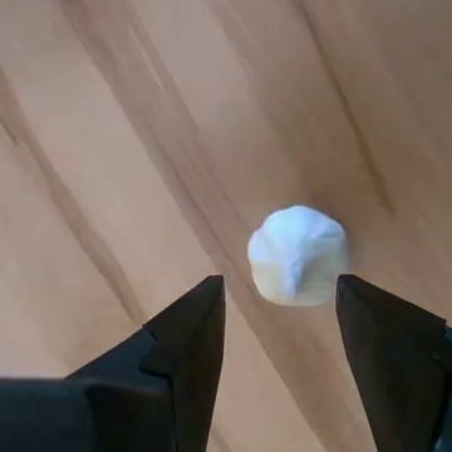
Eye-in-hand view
**To get the tool pointing straight at the whitish garlic bulb, which way do I go and by how much?**
7 mm to the right and 8 mm up.

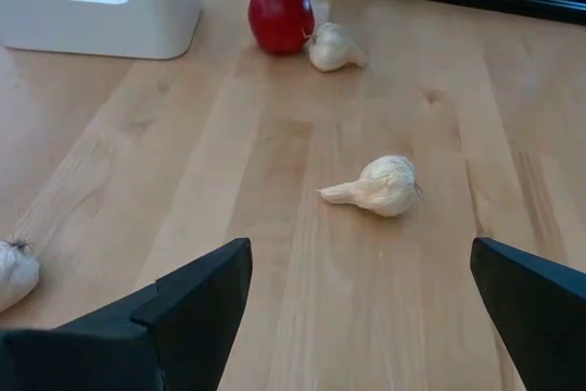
**To get the tool pointing straight at the papery whitish garlic bulb at (334, 52), which way do I go and by how much?**
6 mm to the left and 73 mm up.

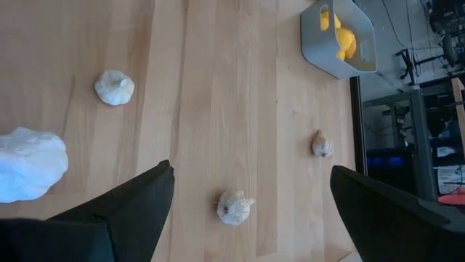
**To get the tool pointing straight at the white basket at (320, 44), which way do I go and by how much?**
162 mm to the right and 57 mm up.

